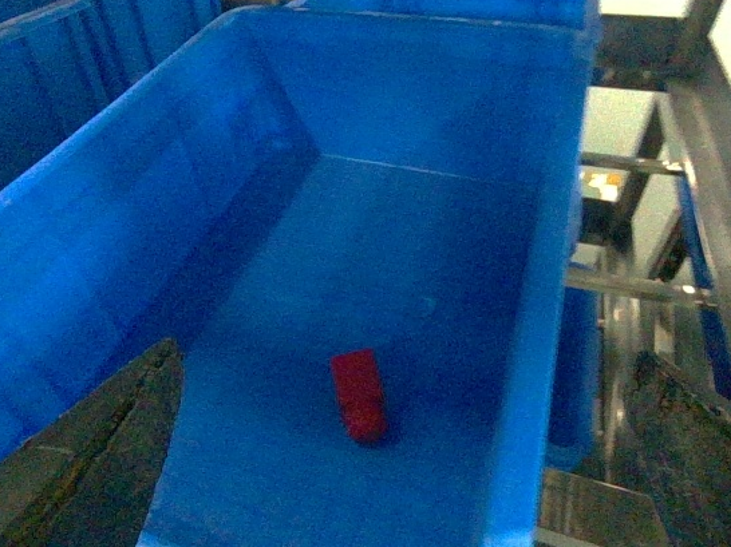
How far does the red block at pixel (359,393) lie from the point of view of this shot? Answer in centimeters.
~36 centimeters

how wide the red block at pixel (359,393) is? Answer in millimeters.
~31 millimeters

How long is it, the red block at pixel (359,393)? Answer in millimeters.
~62 millimeters

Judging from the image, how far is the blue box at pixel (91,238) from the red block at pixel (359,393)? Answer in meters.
~0.22 meters

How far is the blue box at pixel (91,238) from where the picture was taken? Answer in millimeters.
~385 millimeters

